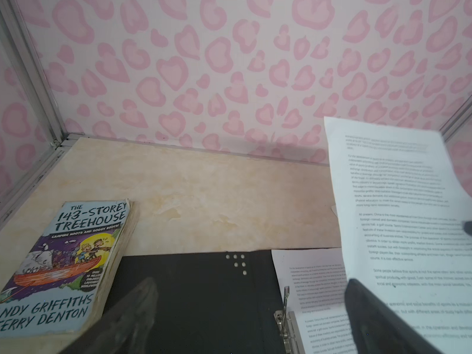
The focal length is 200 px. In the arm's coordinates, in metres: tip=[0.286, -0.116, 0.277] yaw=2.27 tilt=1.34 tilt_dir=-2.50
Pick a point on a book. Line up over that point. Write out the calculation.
Book: at (50, 299)
Spot straight below the gripper: below the picture
Gap right in the picture ≈ -0.208 m
Gap up in the picture ≈ 0.066 m
Picture right, in the arm's axes = (cos(yaw), sin(yaw)) = (cos(2.27), sin(2.27)) = (-0.644, 0.765)
Picture up, in the arm's axes = (-sin(yaw), cos(yaw)) = (-0.765, -0.644)
Move = gap right × picture right + gap up × picture up = -0.208 × (-0.644, 0.765) + 0.066 × (-0.765, -0.644) = (0.083, -0.202) m
New position = tip + move = (0.286, -0.116) + (0.083, -0.202) = (0.369, -0.318) m
Distance to move = √(0.083² + (-0.202)²) = 0.218 m
Lined up before the move (within 0.02 m)? 0.218 ≥ 0.02, so no
